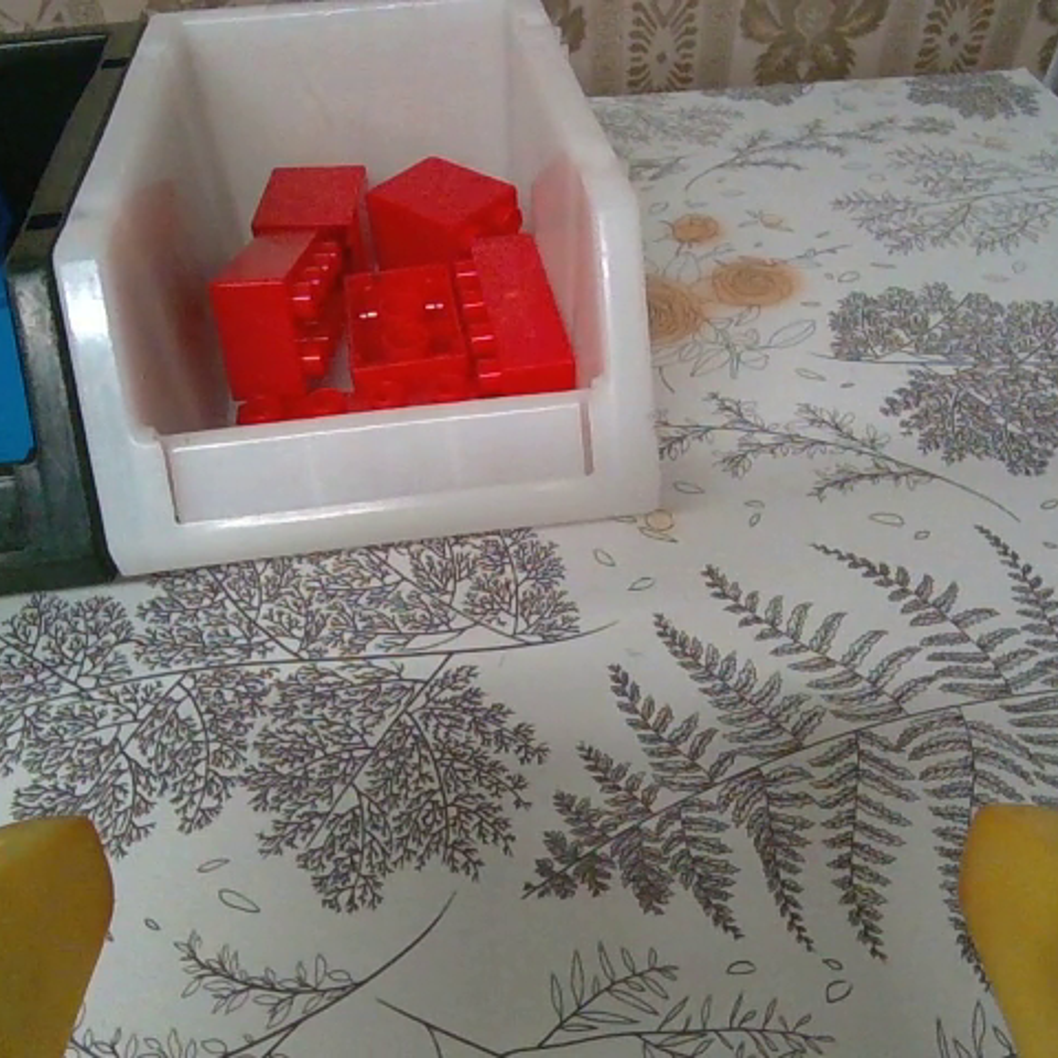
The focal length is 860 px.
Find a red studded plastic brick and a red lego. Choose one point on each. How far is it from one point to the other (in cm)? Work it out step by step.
Red studded plastic brick: at (305, 197), depth: about 26.6 cm
Red lego: at (433, 208), depth: about 26.5 cm
Offset in the image plane: about 4.0 cm
Depth offset = 26.6 - 26.5 = 0.1 cm
Total distance = sqrt(offset in the image plane^2 + depth offset^2) = sqrt(4.0^2 + 0.1^2) = 4.0 cm
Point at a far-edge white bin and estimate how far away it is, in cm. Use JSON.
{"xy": [236, 93], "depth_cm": 27.1}
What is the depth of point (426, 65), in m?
0.276
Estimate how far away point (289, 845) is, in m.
0.172
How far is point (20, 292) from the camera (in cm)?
17.3
